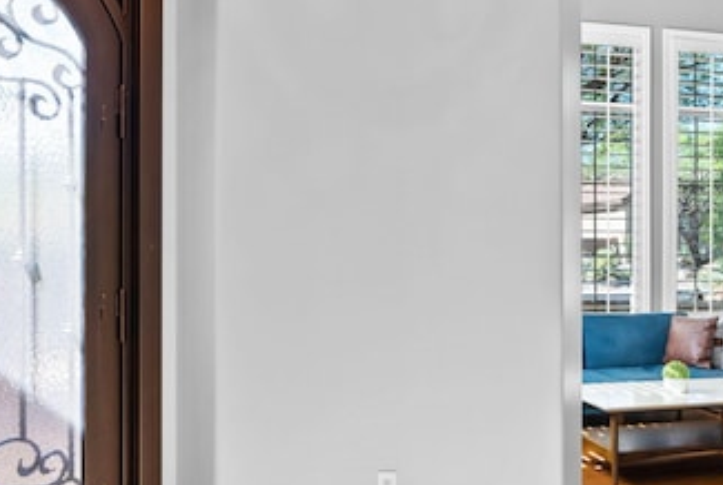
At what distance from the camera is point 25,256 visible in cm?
249

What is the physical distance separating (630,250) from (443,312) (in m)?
3.89

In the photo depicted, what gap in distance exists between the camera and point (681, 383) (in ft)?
14.9

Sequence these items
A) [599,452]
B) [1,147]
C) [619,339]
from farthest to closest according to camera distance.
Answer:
[619,339]
[599,452]
[1,147]

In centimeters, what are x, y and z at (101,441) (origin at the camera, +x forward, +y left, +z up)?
(272, 88, -67)

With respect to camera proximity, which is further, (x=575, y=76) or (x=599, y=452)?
(x=599, y=452)

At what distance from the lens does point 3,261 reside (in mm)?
2429

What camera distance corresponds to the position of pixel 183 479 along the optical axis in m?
2.94

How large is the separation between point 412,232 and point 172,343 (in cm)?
97

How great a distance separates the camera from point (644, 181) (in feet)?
20.8

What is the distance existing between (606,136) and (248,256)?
4310 millimetres

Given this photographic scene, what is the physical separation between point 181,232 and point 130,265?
0.75 ft

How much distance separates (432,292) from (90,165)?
50.2 inches

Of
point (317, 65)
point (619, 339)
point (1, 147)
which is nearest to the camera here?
point (1, 147)

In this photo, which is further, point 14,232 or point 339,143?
point 339,143

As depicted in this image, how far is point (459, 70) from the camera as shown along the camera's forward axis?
2.92 metres

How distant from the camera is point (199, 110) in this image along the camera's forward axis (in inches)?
113

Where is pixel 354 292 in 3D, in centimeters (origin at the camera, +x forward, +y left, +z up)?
(293, 2, -18)

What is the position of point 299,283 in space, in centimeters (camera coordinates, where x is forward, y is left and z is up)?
(290, 22, -15)

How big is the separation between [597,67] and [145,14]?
4.44 m

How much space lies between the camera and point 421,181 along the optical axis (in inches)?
115

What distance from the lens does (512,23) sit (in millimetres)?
2884

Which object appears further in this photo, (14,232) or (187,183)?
(187,183)
